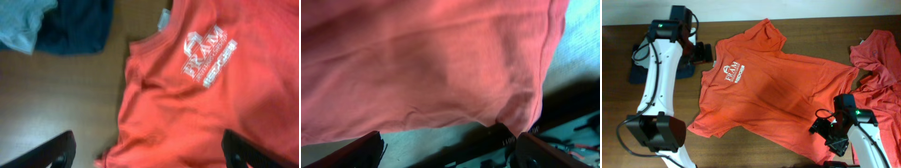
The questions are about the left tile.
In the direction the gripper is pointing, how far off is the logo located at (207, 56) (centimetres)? Around 21.2 centimetres.
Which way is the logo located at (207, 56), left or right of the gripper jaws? Right.
